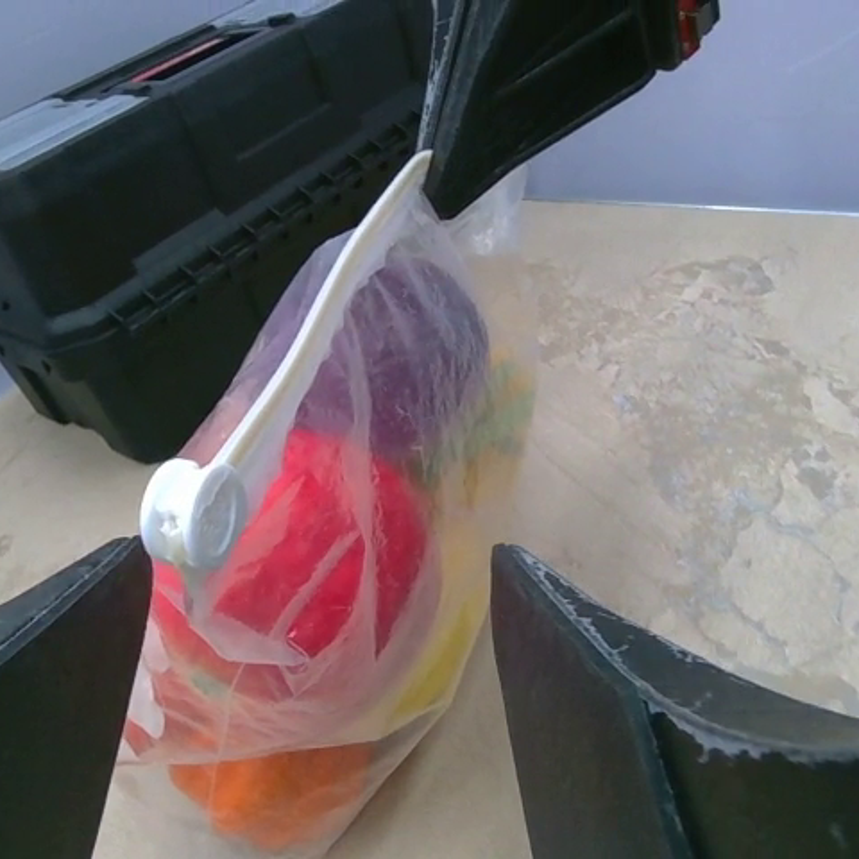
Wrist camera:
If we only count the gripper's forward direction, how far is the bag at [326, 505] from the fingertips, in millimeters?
That'd be 30 mm.
